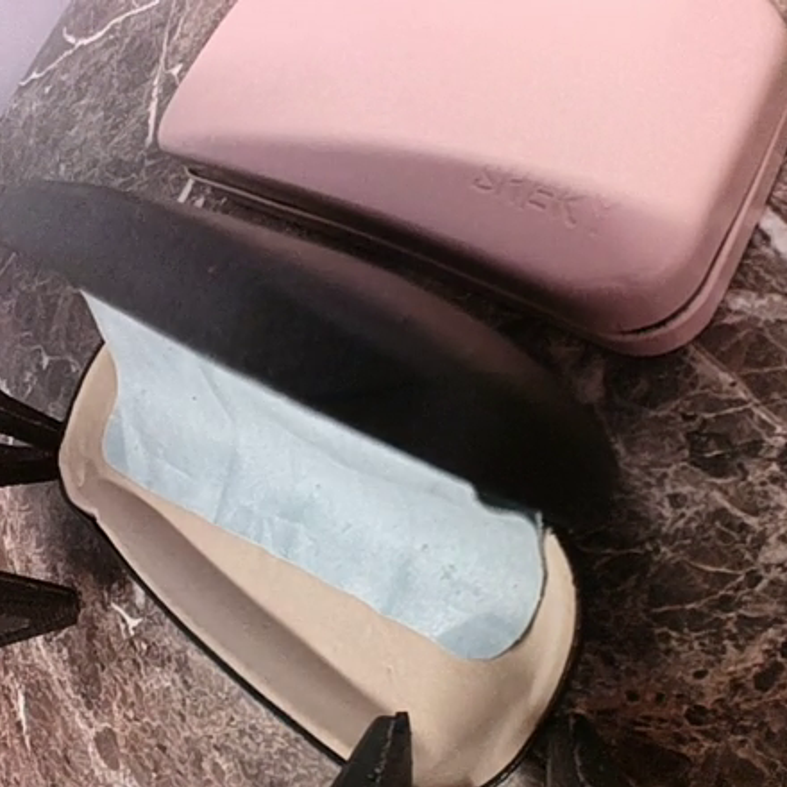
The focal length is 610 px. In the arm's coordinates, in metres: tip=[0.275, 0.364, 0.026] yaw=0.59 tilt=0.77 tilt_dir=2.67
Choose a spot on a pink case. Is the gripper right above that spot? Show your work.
Pink case: pixel (571, 152)
Spot straight below the gripper: (490, 735)
Error right in the picture ≈ 0.025 m
Error up in the picture ≈ 0.091 m
Picture right, in the arm's axes = (cos(yaw), sin(yaw)) = (cos(0.59), sin(0.59)) = (0.831, 0.556)
Picture up, in the arm's axes = (-sin(yaw), cos(yaw)) = (-0.556, 0.831)
Move = error right × picture right + error up × picture up = 0.025 × (0.831, 0.556) + 0.091 × (-0.556, 0.831) = (-0.030, 0.090) m
Goal = tip + move = (0.275, 0.364) + (-0.030, 0.090) = (0.245, 0.454) m
Distance to move = √((-0.030)² + 0.090²) = 0.095 m
Lined up (within 0.02 m)? 0.095 ≥ 0.02, so no
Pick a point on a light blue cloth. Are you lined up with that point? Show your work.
Light blue cloth: pixel (337, 501)
Spot straight below the gripper: (490, 735)
Error right in the picture ≈ -0.034 m
Error up in the picture ≈ 0.042 m
Picture right, in the arm's axes = (cos(yaw), sin(yaw)) = (cos(0.59), sin(0.59)) = (0.831, 0.556)
Picture up, in the arm's axes = (-sin(yaw), cos(yaw)) = (-0.556, 0.831)
Move = error right × picture right + error up × picture up = -0.034 × (0.831, 0.556) + 0.042 × (-0.556, 0.831) = (-0.052, 0.016) m
Goal = tip + move = (0.275, 0.364) + (-0.052, 0.016) = (0.223, 0.380) m
Distance to move = √((-0.052)² + 0.016²) = 0.054 m
Lined up (within 0.02 m)? 0.054 ≥ 0.02, so no
